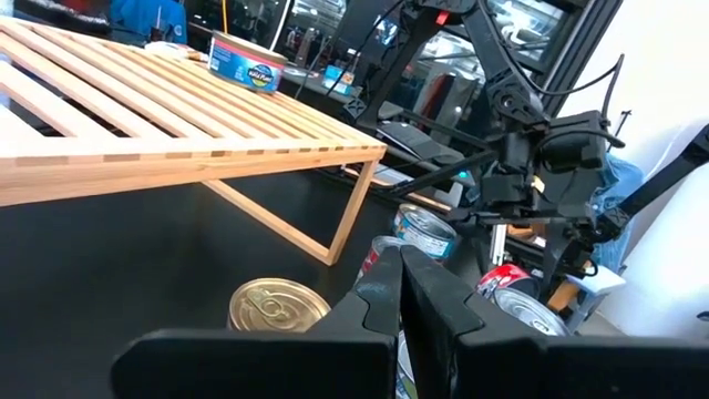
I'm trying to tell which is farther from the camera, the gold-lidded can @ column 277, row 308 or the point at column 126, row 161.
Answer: Looks like the gold-lidded can @ column 277, row 308.
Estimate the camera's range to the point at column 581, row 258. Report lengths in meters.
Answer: Maybe 0.712 m.
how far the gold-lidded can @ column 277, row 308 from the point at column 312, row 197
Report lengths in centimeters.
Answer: I'd say 35.5 cm.
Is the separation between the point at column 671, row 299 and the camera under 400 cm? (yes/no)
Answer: yes
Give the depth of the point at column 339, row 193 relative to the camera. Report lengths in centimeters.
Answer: It's about 69.3 cm away.
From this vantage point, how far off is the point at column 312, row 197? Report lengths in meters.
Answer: Depth: 0.625 m.
